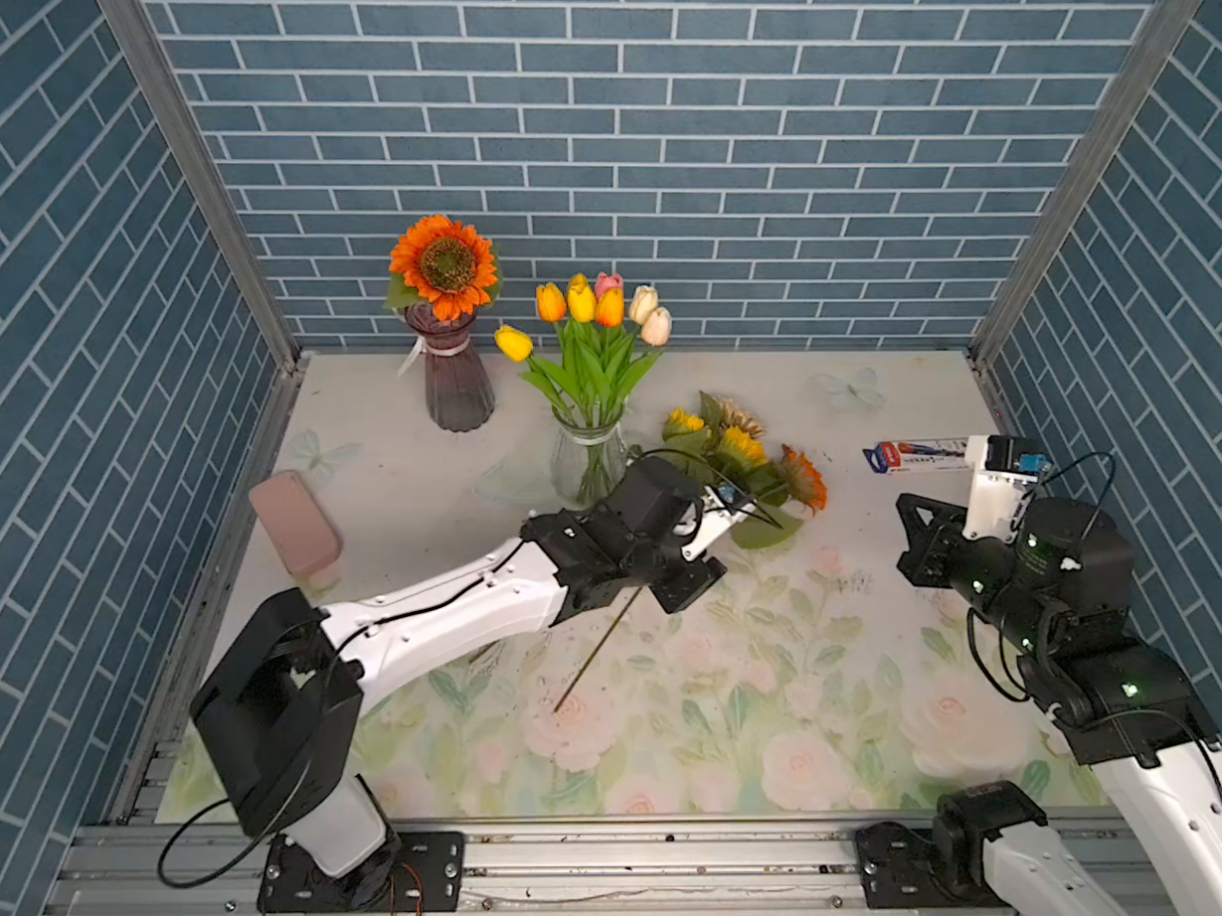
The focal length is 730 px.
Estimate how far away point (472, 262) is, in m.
0.758
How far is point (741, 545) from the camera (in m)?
1.000
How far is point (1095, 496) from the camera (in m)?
1.004
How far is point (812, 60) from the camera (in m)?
0.896
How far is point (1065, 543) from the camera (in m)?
0.506
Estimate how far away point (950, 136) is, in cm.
97.7
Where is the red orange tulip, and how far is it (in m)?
(608, 304), 0.844 m
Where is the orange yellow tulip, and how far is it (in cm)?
(582, 297), 86.2 cm
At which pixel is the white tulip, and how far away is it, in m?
(642, 302), 0.865 m
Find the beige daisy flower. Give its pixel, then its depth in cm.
(732, 414), 106.7 cm
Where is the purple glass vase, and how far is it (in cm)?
(458, 395), 108.0 cm
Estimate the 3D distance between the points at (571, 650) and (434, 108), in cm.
70.9
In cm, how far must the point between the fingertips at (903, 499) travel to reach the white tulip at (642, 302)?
36.0
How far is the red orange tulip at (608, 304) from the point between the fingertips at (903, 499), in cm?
38.0
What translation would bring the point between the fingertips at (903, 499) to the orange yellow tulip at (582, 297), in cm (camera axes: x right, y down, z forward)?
-32.3, -22.2, 13.6
